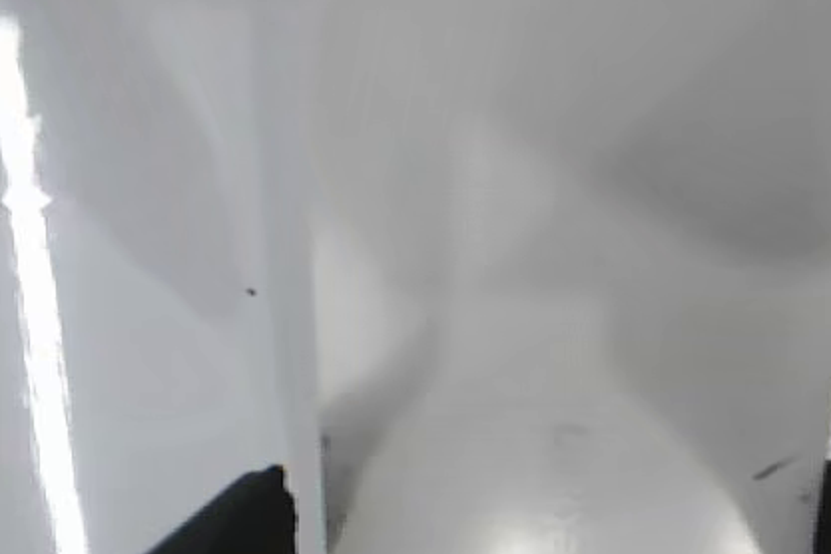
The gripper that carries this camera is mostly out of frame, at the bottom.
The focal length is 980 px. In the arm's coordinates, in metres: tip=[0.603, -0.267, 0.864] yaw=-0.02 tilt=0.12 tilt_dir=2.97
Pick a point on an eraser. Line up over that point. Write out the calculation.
Eraser: pixel (584, 381)
Going straight down, the gripper lands at: (549, 529)
Offset right in the image ≈ 0.005 m
Offset up in the image ≈ 0.024 m
Image right, in the arm's axes = (cos(yaw), sin(yaw)) = (cos(-0.02), sin(-0.02)) = (1.000, -0.020)
Image up, in the arm's axes = (-sin(yaw), cos(yaw)) = (0.020, 1.000)
Move = offset right × image right + offset up × image up = 0.005 × (1.000, -0.020) + 0.024 × (0.020, 1.000) = (0.005, 0.024) m
Goal = tip + move = (0.603, -0.267) + (0.005, 0.024) = (0.608, -0.243) m
Length of the move = √(0.005² + 0.024²) = 0.025 m
Already lined up (within 0.02 m)? 0.025 ≥ 0.02, so no
